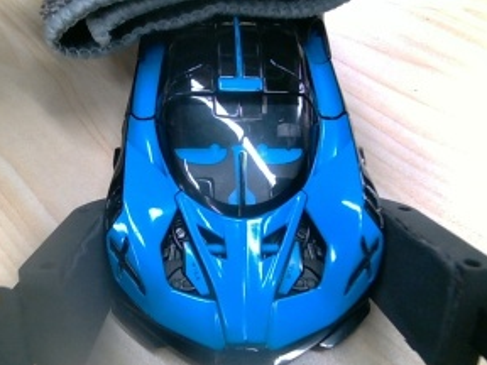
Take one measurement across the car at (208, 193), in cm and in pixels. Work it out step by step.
Actual span: about 5.8 cm
Edges: (109, 193), (376, 193)
Apparent span = 376 - 109 = 267 px
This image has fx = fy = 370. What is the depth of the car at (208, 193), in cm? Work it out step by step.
Distance = focal length * actual span / apparent span = 370 * 5.8 / 267 = 8.0 cm
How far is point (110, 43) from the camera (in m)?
0.10
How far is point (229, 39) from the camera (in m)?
0.09
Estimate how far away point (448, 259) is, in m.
0.06
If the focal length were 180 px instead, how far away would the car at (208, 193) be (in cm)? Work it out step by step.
Distance = focal length * actual span / apparent span = 180 * 5.8 / 267 = 3.9 cm
